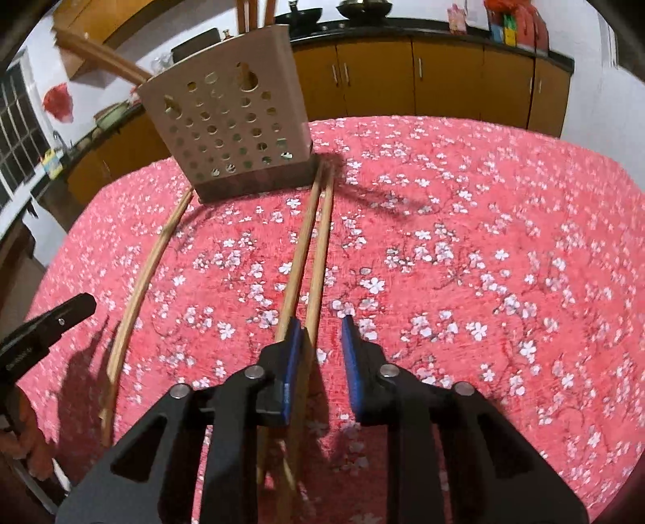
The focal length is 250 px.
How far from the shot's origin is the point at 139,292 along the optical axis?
175 mm

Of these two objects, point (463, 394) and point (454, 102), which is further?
point (454, 102)

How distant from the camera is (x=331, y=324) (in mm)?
134

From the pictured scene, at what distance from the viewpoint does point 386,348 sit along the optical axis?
0.12 meters

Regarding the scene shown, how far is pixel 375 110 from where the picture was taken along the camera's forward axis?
113.8 cm

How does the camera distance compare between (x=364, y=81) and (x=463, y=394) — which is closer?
(x=463, y=394)

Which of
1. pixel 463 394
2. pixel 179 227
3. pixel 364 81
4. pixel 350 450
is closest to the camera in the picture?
pixel 463 394

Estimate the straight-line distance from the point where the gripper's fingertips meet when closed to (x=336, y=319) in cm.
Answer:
1.0

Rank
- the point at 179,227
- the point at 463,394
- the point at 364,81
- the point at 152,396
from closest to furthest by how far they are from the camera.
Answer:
the point at 463,394, the point at 152,396, the point at 179,227, the point at 364,81

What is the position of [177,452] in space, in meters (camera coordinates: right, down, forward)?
(-0.037, 0.049, 0.042)

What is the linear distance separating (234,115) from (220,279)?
12.8cm

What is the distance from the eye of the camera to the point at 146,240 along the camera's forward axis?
0.731ft

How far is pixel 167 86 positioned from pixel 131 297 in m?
0.18

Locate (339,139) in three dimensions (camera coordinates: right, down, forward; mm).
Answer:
(21, -144, 268)

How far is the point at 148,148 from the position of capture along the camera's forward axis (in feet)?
4.21

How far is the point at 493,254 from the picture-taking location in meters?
0.14

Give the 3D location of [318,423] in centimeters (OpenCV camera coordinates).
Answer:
(-0.2, 7.8, 10.3)

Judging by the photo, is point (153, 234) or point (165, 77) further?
point (153, 234)

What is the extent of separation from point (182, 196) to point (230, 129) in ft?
0.43

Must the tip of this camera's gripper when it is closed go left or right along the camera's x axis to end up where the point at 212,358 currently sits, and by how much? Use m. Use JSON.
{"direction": "left", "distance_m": 0.067}

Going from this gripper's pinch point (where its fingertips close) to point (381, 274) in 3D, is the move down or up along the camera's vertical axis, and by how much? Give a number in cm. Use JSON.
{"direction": "up", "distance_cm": 2.9}

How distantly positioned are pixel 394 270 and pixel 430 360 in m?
0.06

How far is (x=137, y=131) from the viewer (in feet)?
3.81

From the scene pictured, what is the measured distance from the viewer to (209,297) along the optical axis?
6.29 inches

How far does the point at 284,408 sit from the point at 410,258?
4.68 inches

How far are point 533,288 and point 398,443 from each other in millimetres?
139

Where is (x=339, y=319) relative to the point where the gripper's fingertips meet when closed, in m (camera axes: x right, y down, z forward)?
(0.008, -0.005, 0.006)
